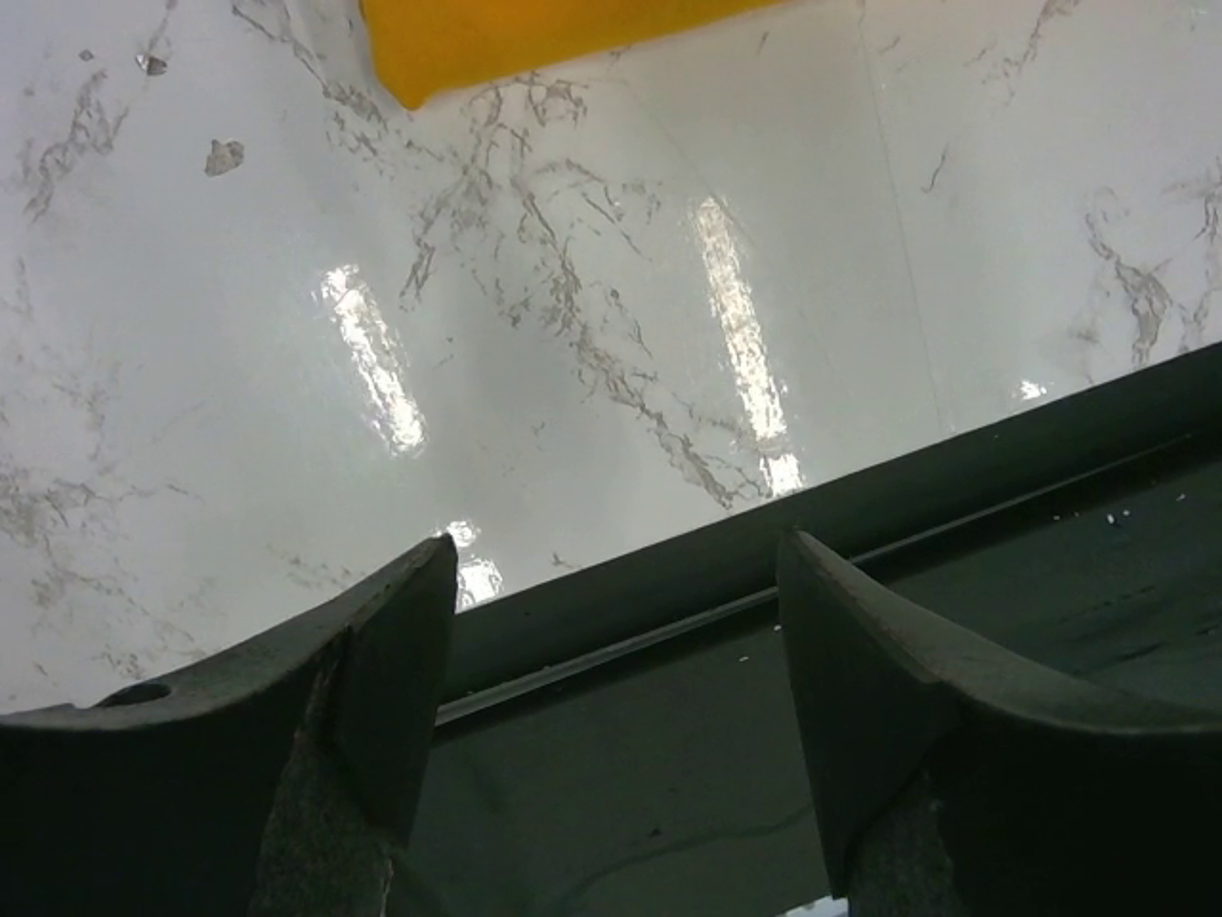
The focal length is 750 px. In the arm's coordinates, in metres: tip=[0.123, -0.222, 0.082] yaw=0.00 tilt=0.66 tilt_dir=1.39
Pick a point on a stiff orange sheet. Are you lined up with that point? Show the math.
Stiff orange sheet: at (434, 46)
Going straight down, the gripper lands at: (581, 467)
Offset right in the picture ≈ -0.034 m
Offset up in the picture ≈ 0.105 m
Picture right, in the arm's axes = (cos(yaw), sin(yaw)) = (cos(0.00), sin(0.00)) = (1.000, 0.000)
Picture up, in the arm's axes = (-sin(yaw), cos(yaw)) = (0.000, 1.000)
Move = offset right × picture right + offset up × picture up = -0.034 × (1.000, 0.000) + 0.105 × (0.000, 1.000) = (-0.034, 0.105) m
New position = tip + move = (0.123, -0.222) + (-0.034, 0.105) = (0.089, -0.117) m
Length of the move = √((-0.034)² + 0.105²) = 0.110 m
Lined up (within 0.02 m)? 0.110 ≥ 0.02, so no
